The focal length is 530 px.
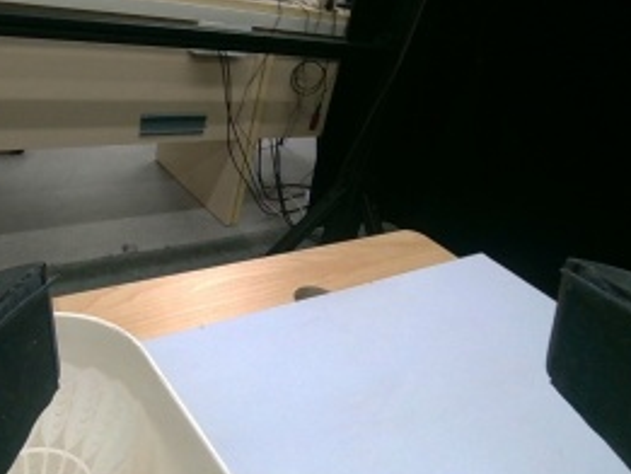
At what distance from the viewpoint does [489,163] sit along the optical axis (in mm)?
1461

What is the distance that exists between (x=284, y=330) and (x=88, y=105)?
1.113 meters

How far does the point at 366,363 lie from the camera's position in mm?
447

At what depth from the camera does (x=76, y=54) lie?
4.014 feet

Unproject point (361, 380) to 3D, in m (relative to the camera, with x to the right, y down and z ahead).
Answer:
(0.035, 0.116, 0.426)

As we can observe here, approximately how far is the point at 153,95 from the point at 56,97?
0.264 meters

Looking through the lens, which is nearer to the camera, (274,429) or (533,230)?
(274,429)

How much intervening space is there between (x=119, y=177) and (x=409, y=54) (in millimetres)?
1135

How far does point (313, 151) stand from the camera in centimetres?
220.4

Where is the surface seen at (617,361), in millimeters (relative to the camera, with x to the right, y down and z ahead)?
(44, 19, 83)

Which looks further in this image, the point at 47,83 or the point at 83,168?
the point at 83,168

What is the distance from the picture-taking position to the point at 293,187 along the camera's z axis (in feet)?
6.685

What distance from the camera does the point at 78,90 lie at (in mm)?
1273

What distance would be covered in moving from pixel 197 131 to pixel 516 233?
0.937m

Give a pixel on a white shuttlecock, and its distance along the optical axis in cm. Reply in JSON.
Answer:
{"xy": [56, 467], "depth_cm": 18.5}

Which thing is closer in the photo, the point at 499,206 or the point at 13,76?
the point at 13,76

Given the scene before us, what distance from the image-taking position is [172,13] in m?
1.301

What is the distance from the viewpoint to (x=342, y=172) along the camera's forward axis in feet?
5.231
